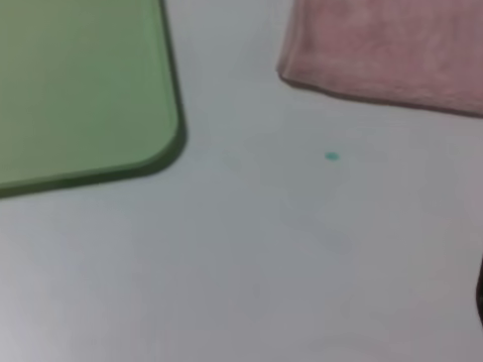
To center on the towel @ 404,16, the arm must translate right.
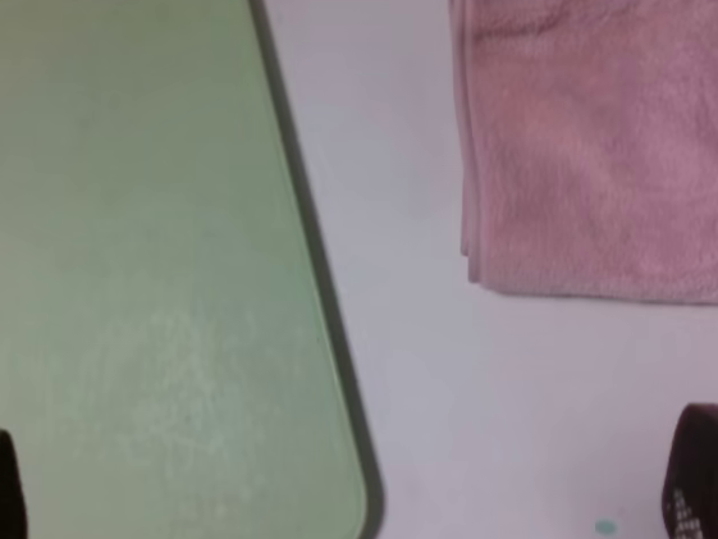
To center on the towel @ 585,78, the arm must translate right.
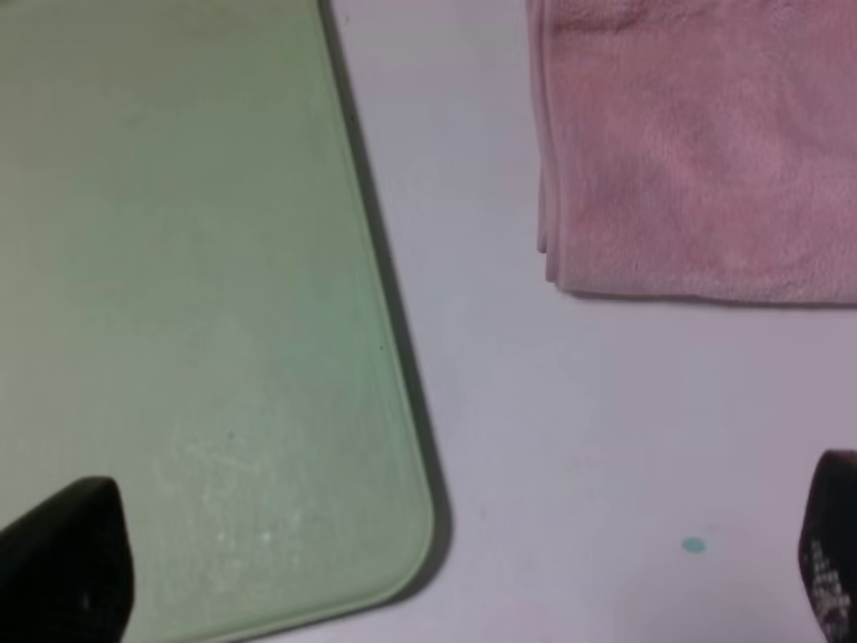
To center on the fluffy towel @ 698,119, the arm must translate right.
